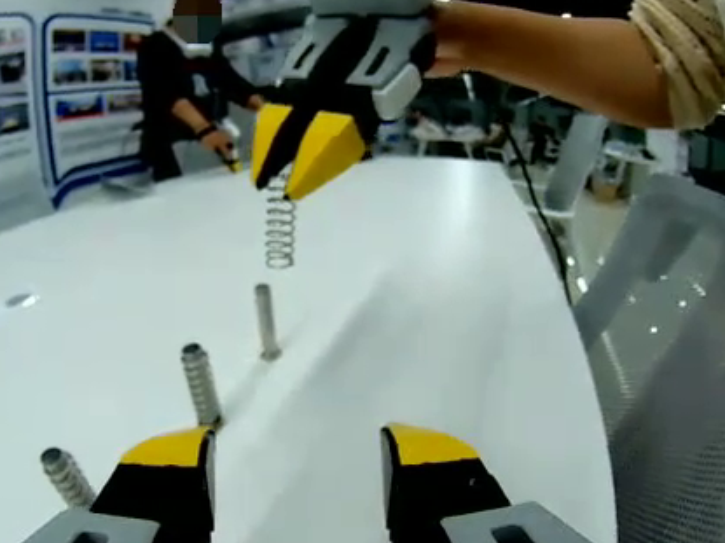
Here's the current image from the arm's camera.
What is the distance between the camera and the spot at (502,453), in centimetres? Looks like 18.3 centimetres.
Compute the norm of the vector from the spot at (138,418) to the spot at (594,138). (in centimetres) Around 132.1 centimetres.
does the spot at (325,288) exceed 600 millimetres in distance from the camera no
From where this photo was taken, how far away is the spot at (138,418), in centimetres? That's 19.0 centimetres.
